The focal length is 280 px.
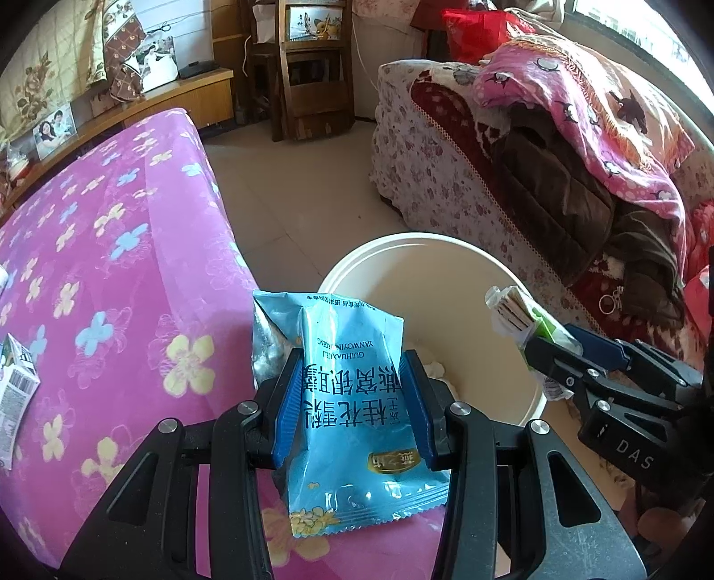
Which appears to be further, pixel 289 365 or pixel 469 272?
pixel 469 272

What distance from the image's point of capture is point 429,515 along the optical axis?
0.104 metres

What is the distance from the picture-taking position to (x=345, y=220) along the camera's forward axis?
2.823ft

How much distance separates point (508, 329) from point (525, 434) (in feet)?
0.316

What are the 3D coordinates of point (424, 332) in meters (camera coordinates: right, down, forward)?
(0.124, 0.070, 0.467)

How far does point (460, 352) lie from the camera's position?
42.7cm

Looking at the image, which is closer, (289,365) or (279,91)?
(289,365)

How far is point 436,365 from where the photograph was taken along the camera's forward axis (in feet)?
1.555

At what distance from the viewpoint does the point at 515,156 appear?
362 mm

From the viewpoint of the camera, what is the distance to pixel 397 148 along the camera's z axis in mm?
692

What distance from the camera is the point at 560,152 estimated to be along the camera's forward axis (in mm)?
332

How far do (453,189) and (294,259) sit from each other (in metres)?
0.463

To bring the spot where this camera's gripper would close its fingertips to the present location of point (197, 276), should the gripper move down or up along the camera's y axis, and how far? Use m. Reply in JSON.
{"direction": "up", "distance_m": 0.045}

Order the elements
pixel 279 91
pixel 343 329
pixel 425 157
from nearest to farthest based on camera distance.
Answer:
pixel 343 329 → pixel 425 157 → pixel 279 91

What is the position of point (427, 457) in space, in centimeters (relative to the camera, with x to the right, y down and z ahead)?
(2.2, 4.9, 6.9)

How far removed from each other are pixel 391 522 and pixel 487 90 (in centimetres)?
56.1

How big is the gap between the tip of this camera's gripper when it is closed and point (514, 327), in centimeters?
9.9

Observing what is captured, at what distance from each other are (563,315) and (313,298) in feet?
1.764

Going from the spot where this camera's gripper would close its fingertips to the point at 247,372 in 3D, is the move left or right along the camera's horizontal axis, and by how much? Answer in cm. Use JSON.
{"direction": "left", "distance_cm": 5.6}

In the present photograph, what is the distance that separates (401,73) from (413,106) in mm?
100

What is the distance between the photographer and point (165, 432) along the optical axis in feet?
0.194

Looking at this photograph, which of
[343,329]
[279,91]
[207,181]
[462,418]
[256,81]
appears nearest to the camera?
[462,418]

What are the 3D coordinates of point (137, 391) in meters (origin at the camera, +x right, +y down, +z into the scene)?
(-0.127, 0.058, 0.117)

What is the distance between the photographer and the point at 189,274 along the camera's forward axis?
167 mm

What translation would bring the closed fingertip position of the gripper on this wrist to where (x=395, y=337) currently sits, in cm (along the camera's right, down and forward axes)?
(2.1, -1.2, 0.3)

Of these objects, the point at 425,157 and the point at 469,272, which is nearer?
the point at 469,272

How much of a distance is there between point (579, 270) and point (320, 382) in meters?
0.469
